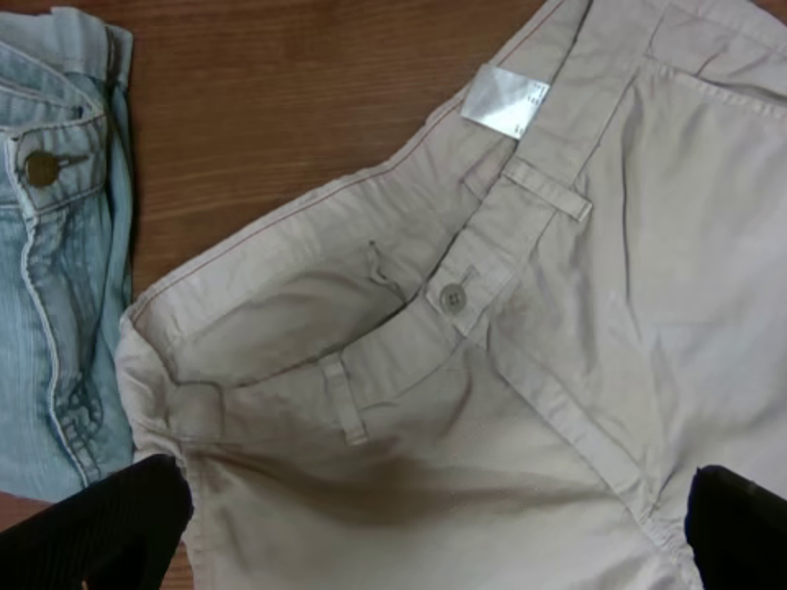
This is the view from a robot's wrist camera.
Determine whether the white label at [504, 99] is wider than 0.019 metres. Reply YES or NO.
YES

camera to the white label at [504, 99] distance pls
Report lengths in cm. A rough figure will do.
32

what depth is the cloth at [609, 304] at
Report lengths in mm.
324

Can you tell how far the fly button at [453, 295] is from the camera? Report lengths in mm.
328

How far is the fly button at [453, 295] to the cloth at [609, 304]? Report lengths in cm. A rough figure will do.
9

